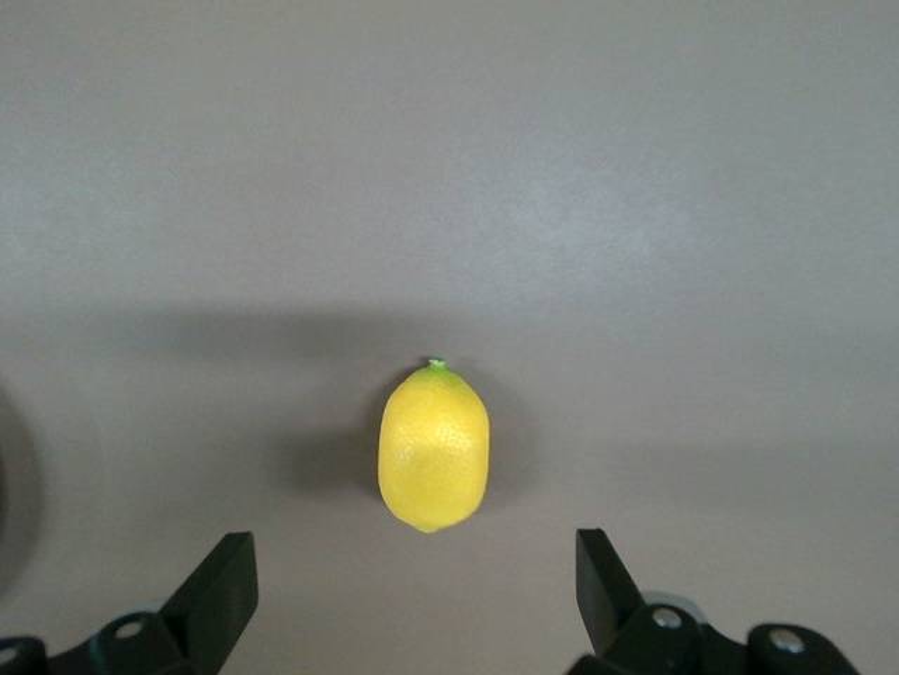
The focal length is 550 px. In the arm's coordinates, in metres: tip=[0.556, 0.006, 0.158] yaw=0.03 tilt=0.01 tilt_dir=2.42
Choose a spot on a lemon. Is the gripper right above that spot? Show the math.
Lemon: at (436, 425)
Spot straight below the gripper: (430, 441)
Error right in the image: about 0.003 m
Error up in the image: about 0.007 m
Image right, in the arm's axes = (cos(yaw), sin(yaw)) = (cos(0.03), sin(0.03)) = (1.000, 0.030)
Image up, in the arm's axes = (-sin(yaw), cos(yaw)) = (-0.030, 1.000)
Move = error right * image right + error up * image up = 0.003 * (1.000, 0.030) + 0.007 * (-0.030, 1.000) = (0.003, 0.007) m
New position = tip + move = (0.556, 0.006) + (0.003, 0.007) = (0.559, 0.013) m
Length of the move = sqrt(0.003^2 + 0.007^2) = 0.008 m
Lined up (within 0.02 m)? 0.008 < 0.02, so yes
